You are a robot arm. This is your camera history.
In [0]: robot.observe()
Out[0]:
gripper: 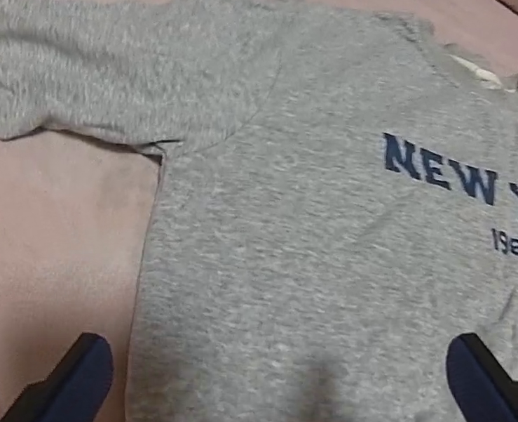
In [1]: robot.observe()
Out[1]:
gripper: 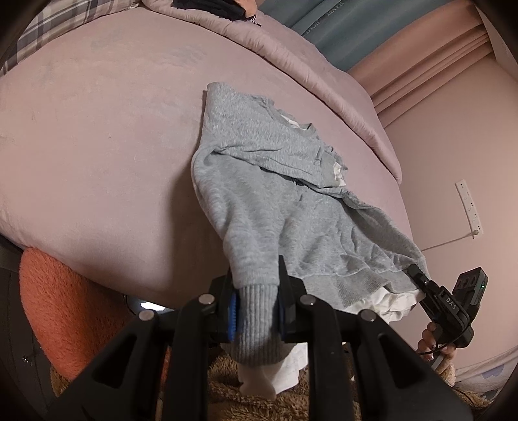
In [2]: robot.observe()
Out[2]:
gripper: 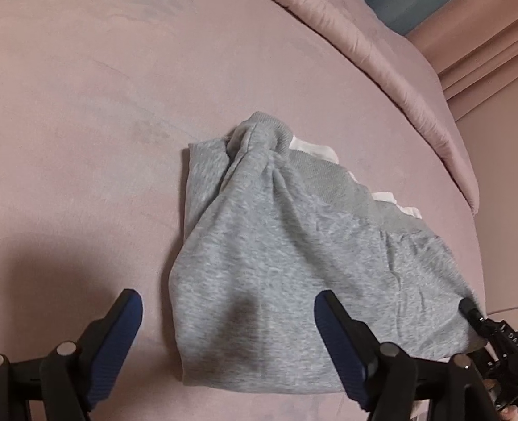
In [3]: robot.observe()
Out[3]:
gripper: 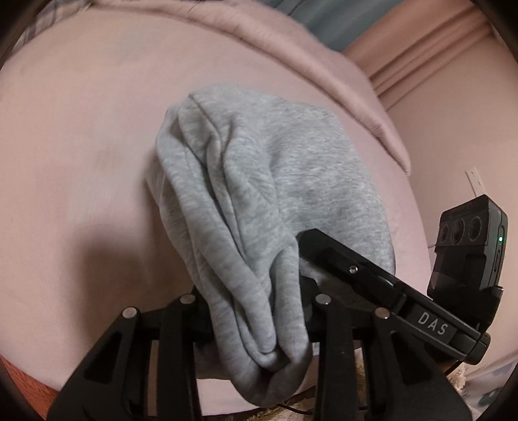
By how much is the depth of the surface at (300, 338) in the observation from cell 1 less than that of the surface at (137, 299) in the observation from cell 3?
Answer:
57 millimetres
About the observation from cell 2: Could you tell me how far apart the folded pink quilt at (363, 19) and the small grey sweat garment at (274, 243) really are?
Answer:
987 millimetres
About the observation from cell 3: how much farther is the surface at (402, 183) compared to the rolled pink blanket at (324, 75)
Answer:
200 millimetres
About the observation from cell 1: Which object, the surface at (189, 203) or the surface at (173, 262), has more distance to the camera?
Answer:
The surface at (189, 203)
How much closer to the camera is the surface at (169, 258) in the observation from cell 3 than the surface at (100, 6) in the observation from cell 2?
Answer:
70 millimetres
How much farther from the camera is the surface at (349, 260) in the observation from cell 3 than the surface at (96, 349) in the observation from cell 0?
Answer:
27 millimetres
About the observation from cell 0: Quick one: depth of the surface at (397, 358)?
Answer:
189 millimetres
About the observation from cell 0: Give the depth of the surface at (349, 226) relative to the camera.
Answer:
220 millimetres
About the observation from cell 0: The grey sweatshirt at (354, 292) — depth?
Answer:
200 millimetres
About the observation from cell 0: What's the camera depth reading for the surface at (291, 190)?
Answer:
221 millimetres
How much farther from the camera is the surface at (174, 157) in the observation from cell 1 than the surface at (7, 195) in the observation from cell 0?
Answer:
52 millimetres
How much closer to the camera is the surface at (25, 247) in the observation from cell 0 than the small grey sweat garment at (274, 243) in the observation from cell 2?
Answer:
30 millimetres
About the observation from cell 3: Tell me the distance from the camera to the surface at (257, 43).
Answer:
426 millimetres
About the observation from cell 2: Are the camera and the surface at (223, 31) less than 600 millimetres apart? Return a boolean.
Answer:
True
